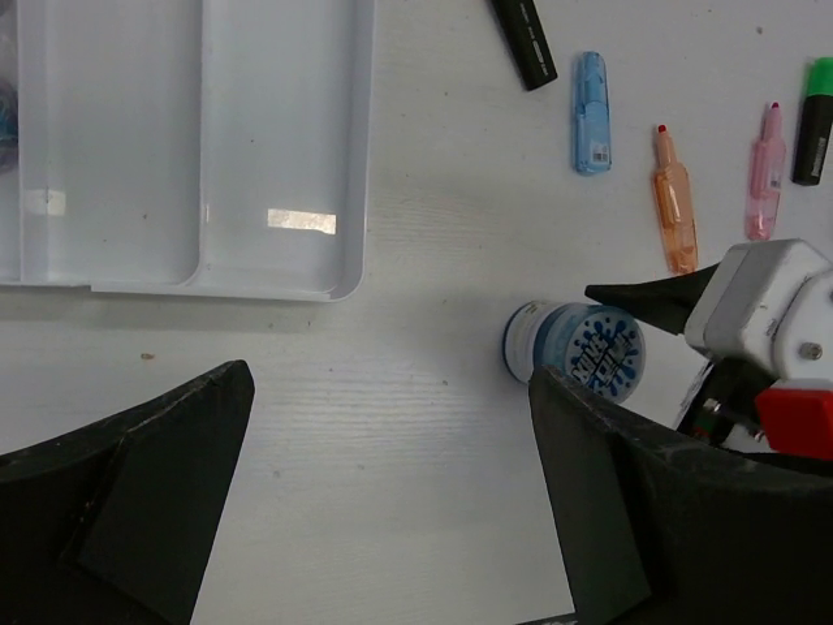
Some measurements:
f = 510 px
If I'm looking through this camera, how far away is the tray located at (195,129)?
287 millimeters.
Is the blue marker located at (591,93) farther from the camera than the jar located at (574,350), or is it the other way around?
The blue marker.
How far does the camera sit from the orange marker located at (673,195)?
390 millimeters.
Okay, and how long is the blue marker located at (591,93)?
85 millimeters.
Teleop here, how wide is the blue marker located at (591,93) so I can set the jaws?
26 millimeters.
